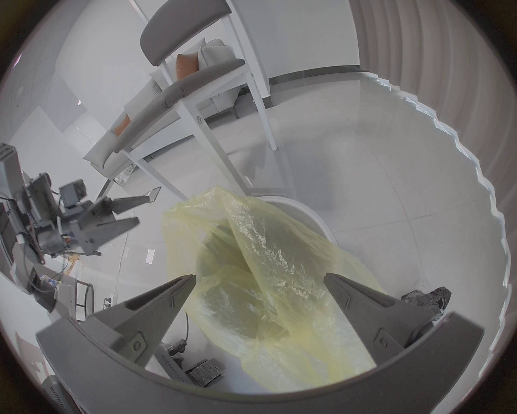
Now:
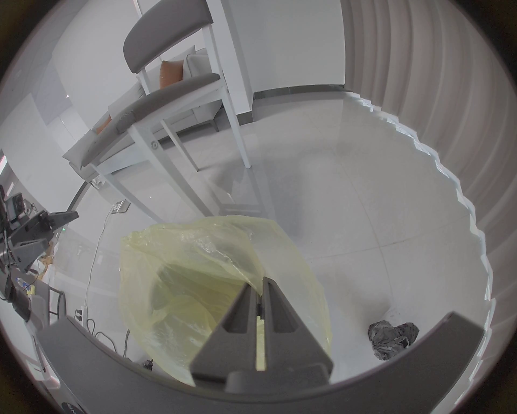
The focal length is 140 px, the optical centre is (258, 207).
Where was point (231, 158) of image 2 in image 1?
[256, 142]
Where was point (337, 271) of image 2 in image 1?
[369, 242]
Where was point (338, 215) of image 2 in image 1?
[367, 189]
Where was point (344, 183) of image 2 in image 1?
[371, 160]
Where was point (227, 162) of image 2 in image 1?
[253, 146]
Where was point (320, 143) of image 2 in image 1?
[343, 122]
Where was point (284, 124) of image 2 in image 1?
[304, 106]
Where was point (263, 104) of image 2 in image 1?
[278, 90]
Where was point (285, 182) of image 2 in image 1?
[313, 160]
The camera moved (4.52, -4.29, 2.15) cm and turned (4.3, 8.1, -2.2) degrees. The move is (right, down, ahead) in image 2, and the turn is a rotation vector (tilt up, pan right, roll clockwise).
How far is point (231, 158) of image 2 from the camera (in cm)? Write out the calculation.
Match in image 1: (256, 142)
Lens distortion: small
Corrected for the turn = (256, 142) rotated by (-4.3, -8.1, 2.2) degrees = (239, 153)
Disparity in x = 239 - 231 = 8 px, too small to triangulate
Depth ~ 76.7 cm
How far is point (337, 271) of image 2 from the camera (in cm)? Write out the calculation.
Match in image 1: (369, 242)
Lens distortion: too large to triangulate
Depth ~ 34.8 cm
